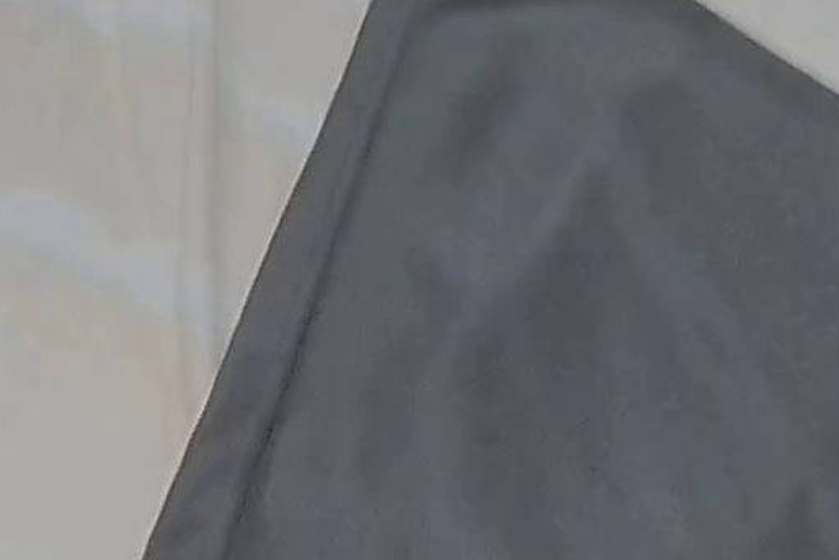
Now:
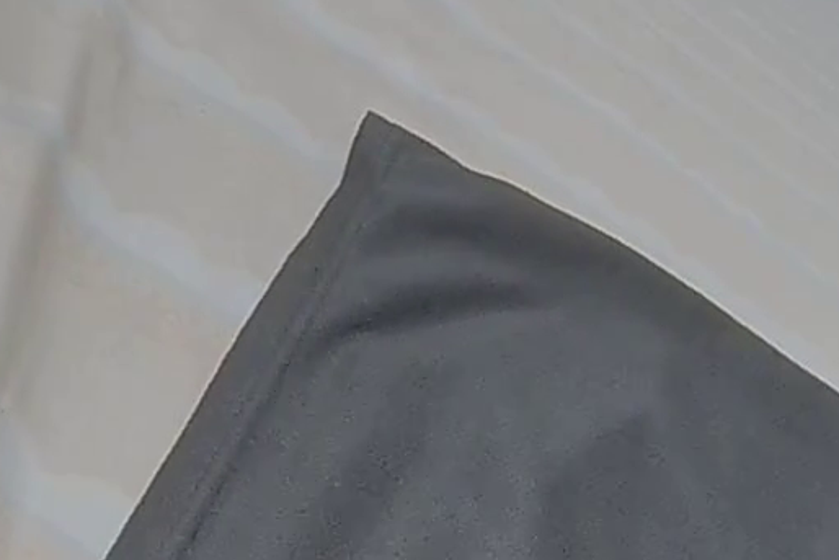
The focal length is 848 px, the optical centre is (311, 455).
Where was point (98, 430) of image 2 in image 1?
[283, 68]
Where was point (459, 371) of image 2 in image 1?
[534, 37]
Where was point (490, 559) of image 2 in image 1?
[587, 153]
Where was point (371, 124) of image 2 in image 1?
out of view
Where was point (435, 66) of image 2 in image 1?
out of view
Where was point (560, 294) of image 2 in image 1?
out of view
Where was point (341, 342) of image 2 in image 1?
[444, 14]
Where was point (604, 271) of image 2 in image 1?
out of view
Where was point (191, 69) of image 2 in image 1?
out of view
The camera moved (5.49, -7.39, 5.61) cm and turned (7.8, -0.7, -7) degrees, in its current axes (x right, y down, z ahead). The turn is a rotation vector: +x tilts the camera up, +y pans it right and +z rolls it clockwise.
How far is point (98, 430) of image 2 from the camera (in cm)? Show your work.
In image 1: (283, 68)
Lens distortion: too large to triangulate
Depth ≈ 19.1 cm
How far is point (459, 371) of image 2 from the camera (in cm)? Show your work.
In image 1: (534, 37)
Lens distortion: too large to triangulate
Depth ≈ 23.3 cm
